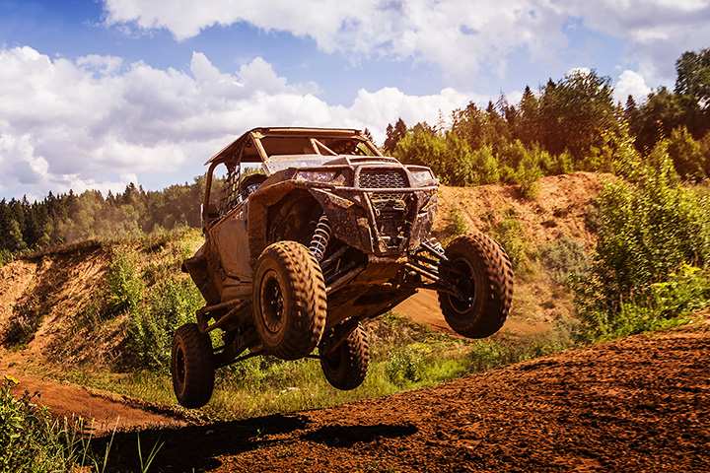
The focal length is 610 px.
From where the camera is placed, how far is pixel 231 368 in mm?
15164

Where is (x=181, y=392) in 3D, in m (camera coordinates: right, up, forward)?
(-2.43, -2.19, 8.57)

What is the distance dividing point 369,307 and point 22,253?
87.5ft

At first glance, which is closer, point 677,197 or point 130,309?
point 677,197

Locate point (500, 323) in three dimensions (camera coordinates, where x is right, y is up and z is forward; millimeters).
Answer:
(1529, -917, 6418)

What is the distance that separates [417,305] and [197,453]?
46.5 ft

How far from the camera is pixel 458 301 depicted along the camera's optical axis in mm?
6941

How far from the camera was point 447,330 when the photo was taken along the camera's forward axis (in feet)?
60.6

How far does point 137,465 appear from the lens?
21.2 feet

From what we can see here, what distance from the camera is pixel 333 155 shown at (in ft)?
24.6

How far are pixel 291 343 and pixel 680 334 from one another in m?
4.22

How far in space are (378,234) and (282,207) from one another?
1382mm

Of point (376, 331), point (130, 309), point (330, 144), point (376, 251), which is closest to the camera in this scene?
point (376, 251)

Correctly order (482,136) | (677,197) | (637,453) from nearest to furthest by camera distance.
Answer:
(637,453)
(677,197)
(482,136)

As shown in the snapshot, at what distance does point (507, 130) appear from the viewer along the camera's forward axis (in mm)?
49062

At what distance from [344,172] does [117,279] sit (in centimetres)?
1979

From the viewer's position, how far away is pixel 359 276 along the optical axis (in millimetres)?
6016

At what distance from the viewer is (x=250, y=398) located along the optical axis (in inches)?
501

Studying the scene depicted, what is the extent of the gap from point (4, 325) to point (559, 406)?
2628cm

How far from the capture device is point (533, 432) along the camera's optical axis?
477 centimetres

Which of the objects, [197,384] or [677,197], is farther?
[677,197]

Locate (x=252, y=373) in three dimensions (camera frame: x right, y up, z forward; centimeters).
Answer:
(-252, -340, 1508)

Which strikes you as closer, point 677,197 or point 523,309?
point 677,197
